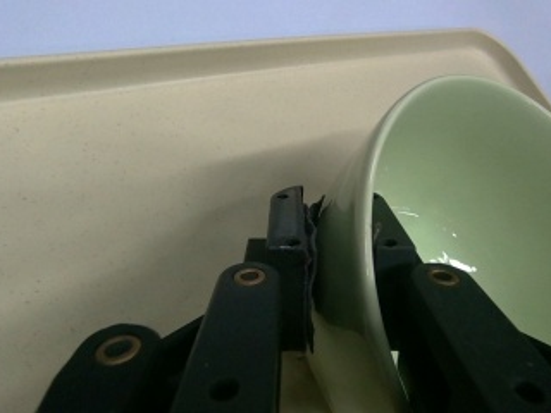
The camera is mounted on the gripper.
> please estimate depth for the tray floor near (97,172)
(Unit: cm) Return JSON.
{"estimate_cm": 13.0}
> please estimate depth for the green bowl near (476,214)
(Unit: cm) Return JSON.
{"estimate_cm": 16.9}
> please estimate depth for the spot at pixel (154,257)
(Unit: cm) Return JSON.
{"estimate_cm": 12.5}
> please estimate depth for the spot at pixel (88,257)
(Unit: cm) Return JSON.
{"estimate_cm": 11.8}
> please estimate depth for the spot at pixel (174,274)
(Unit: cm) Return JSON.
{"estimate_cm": 12.6}
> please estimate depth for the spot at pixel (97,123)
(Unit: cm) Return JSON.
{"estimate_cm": 13.7}
